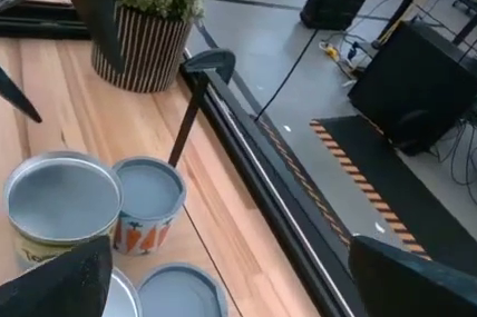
Input: Is the bluish-grey lid near [184, 301] further left than the gripper is? True or false?
Output: true
Input: Should the arm shift up or down, in the image from its camera, to be aimed at the bluish-grey lid near [184, 301]?
Output: down
Input: So how far away from us is the bluish-grey lid near [184, 301] in this picture? (in cm) Just the number.
Output: 24.3
